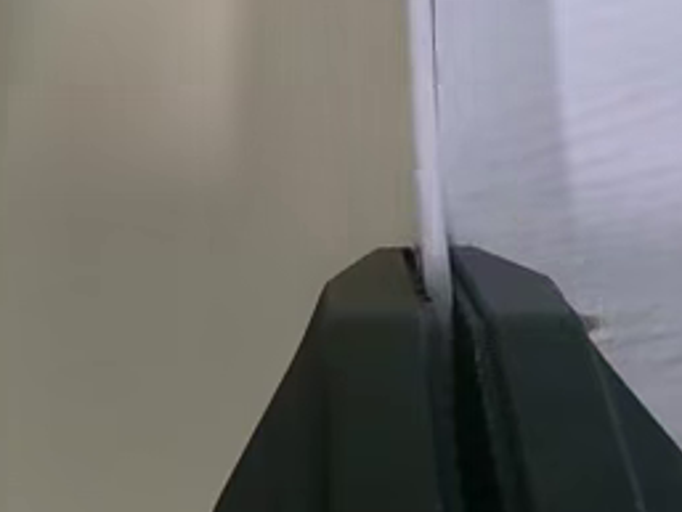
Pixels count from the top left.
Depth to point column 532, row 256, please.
0.107 metres.

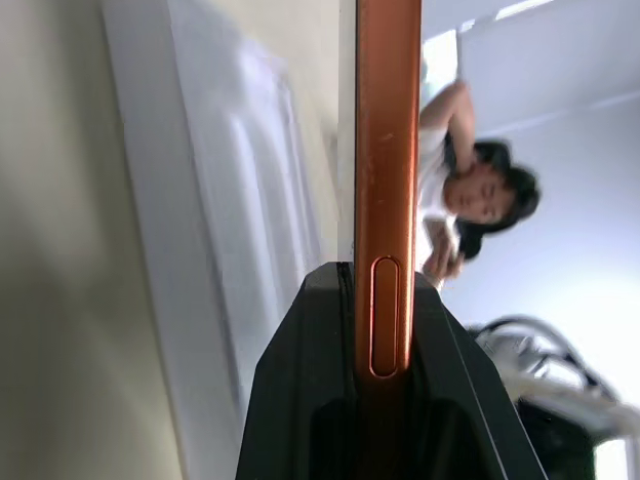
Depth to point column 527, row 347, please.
0.237 metres.

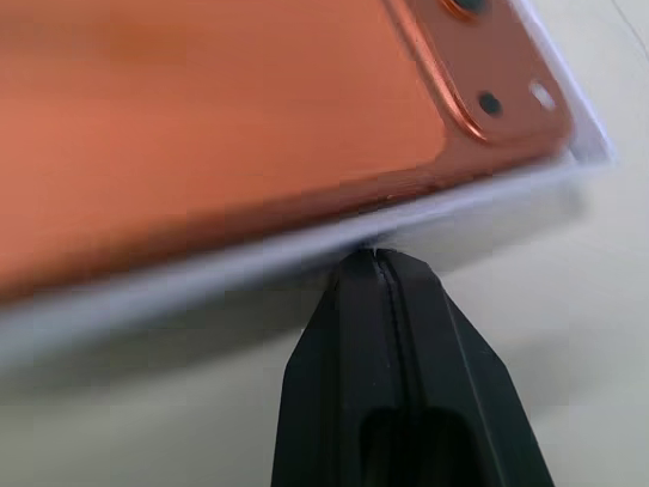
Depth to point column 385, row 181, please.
0.092 metres.

